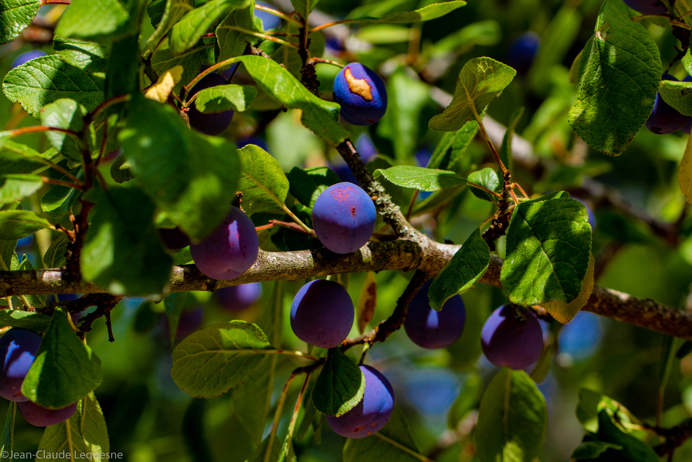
Report the depth value at pixel (25, 171). (Unit: centimetres) No need to be exact. Leave out the unit.
22
how far between the blue plum at (344, 217) and the green leaf at (180, 166)
(Unit: centimetres) No need to be exact. Leave out the unit.
9
For this image, determine the depth of the leaf with serrated edge at (546, 251). (Unit: centimetres) No need to be exact. Leave out the unit.
24
how far away is the green leaf at (180, 166) from the camera in this shot
(Unit: centimetres) No need to be exact. Leave out the unit.
18
Which is further off, pixel (215, 370) or pixel (69, 51)?
pixel (215, 370)
